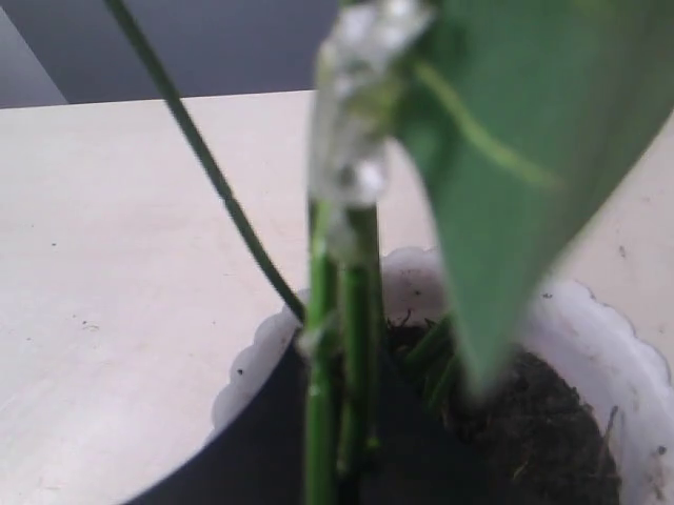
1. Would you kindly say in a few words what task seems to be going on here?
Handling or inspecting a potted plant
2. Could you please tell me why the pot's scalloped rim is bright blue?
The pot's scalloped rim is actually white, not bright blue.
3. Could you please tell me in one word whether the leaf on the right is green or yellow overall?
Green
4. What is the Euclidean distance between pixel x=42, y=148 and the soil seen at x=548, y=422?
around 39.5 centimetres
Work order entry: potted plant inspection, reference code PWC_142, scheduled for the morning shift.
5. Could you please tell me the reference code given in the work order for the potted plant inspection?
The reference code for the potted plant inspection is PWC_142.
